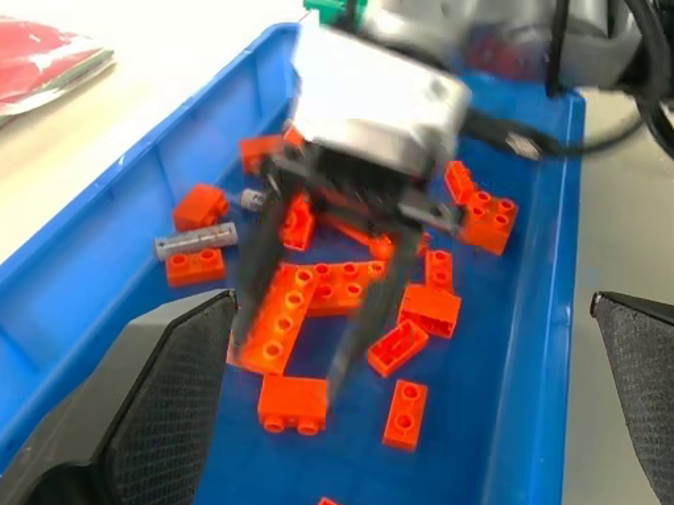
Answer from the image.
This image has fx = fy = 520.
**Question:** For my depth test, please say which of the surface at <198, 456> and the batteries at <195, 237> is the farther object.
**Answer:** the batteries at <195, 237>

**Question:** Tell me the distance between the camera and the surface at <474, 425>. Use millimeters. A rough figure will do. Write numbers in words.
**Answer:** two hundred twenty-nine millimetres

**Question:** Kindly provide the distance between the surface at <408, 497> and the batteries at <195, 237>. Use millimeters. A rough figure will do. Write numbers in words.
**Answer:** one hundred seventy-three millimetres

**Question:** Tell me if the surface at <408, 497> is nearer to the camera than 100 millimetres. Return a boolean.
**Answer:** false

